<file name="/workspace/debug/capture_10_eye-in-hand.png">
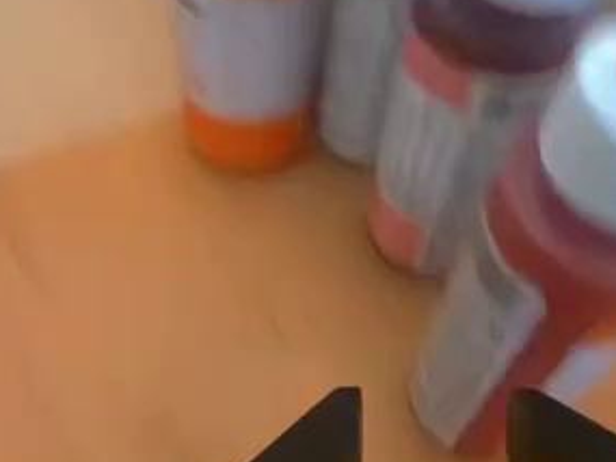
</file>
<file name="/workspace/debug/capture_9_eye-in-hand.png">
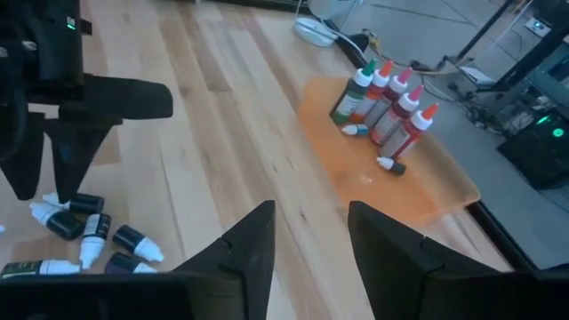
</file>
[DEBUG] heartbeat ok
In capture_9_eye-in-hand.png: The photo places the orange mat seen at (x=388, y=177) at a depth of 46.4cm.
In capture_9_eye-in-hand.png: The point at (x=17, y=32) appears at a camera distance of 17.5cm.
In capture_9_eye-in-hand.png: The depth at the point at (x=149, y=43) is 46.9cm.
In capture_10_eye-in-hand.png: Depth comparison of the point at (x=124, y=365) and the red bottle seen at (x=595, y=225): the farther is the point at (x=124, y=365).
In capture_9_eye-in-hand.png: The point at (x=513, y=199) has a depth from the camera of 204.3cm.
